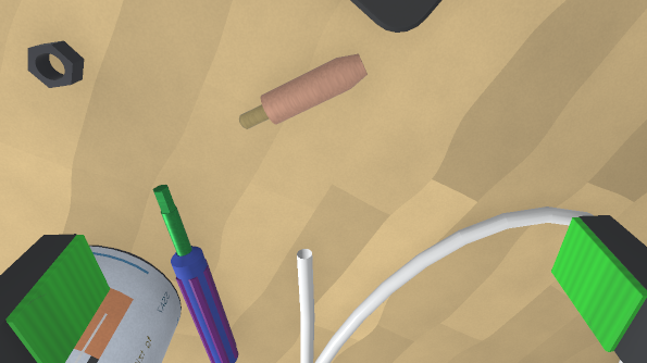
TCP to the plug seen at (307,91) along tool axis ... 5 cm
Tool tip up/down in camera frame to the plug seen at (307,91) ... up
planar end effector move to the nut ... left by 9 cm; up by 3 cm
